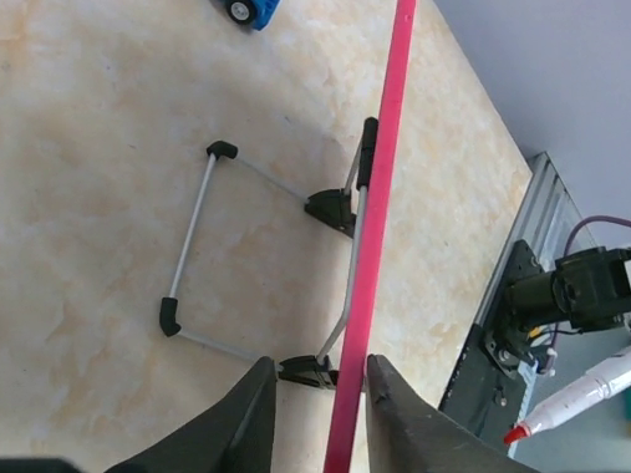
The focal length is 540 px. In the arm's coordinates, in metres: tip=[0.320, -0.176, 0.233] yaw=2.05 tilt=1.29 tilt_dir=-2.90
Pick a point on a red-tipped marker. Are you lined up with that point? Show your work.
Red-tipped marker: at (523, 430)
Where the gripper would land, going straight down: (321, 368)
Error right in the image ≈ 0.055 m
Error up in the image ≈ -0.015 m
Image right, in the arm's axes = (cos(yaw), sin(yaw)) = (cos(2.05), sin(2.05)) = (-0.461, 0.887)
Image up, in the arm's axes = (-sin(yaw), cos(yaw)) = (-0.887, -0.461)
Move = error right * image right + error up * image up = 0.055 * (-0.461, 0.887) + (-0.015) * (-0.887, -0.461) = (-0.012, 0.056) m
Goal = tip + move = (0.320, -0.176) + (-0.012, 0.056) = (0.308, -0.120) m
Distance to move = sqrt((-0.012)^2 + 0.056^2) = 0.057 m
Lined up (within 0.02 m)? 0.057 >= 0.02, so no
